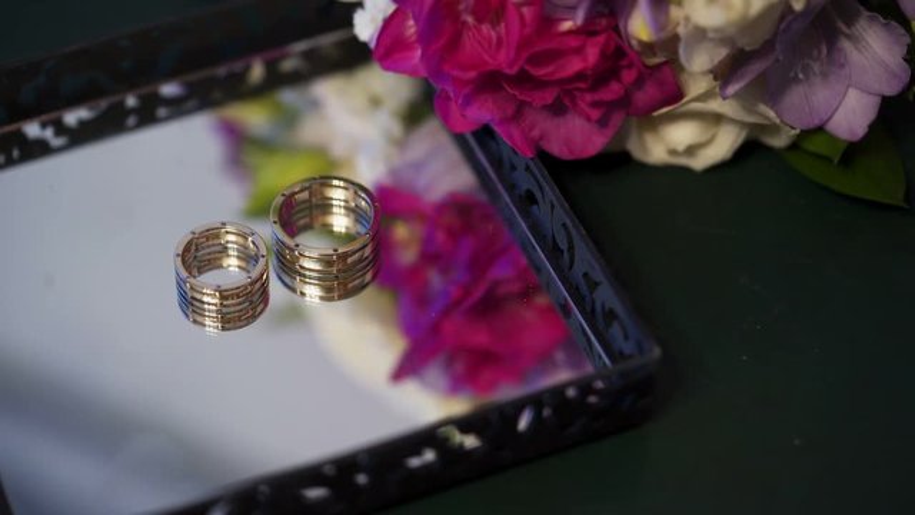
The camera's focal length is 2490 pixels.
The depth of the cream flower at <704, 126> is 20.9in.
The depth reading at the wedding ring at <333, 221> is 21.2in.
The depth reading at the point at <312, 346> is 20.0in.
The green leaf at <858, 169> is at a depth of 21.1in.
